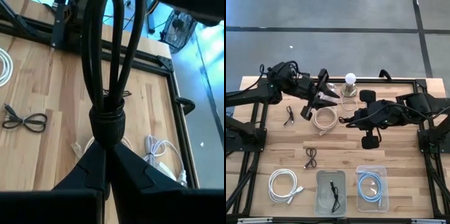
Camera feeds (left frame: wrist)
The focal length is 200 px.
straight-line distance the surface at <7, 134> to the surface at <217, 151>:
2.008 m
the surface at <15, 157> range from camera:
0.426 m
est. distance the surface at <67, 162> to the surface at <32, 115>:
0.144 m
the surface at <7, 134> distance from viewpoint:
0.439 m
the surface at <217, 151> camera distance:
2.002 m
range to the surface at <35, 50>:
0.583 m
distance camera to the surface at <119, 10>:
0.084 m
